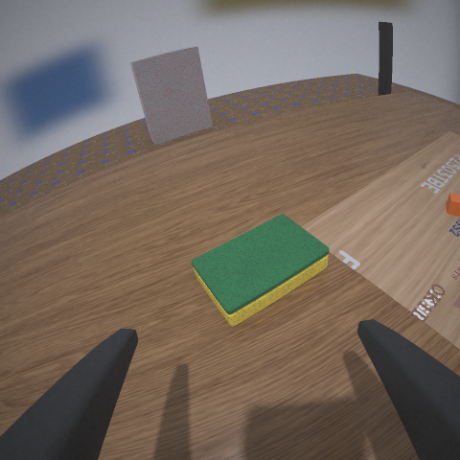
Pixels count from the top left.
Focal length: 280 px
Query: On the wrist camera, does the arm need to shift up or down to be pointed dead at the block at (455, 204)?
Result: Up.
Query: On the wrist camera, does the arm need to shift up or down to be pointed dead at the point at (374, 174)?
Result: Up.
Query: On the wrist camera, does the arm need to shift up or down to be pointed dead at the point at (276, 219)?
Result: Up.
Query: On the wrist camera, does the arm need to shift up or down to be pointed dead at the point at (260, 345)?
Result: Down.
